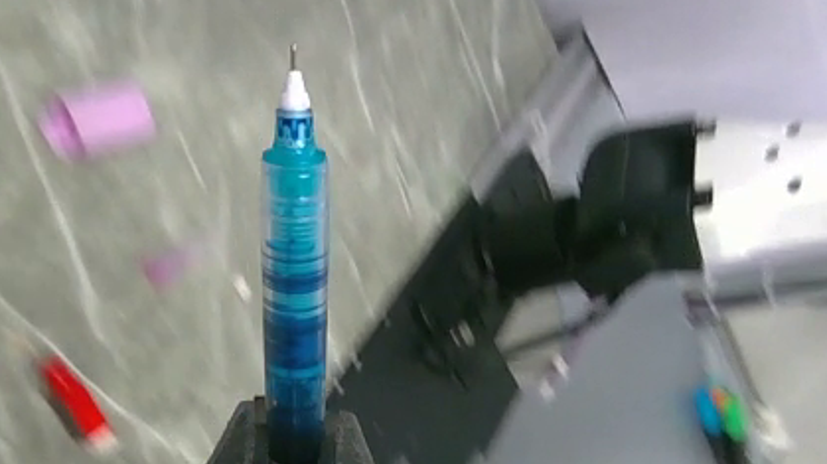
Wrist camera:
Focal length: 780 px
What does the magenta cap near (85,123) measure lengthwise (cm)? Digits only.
5
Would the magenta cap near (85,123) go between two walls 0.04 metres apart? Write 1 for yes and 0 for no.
1
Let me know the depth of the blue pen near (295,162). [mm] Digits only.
104
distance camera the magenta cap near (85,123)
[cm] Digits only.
31
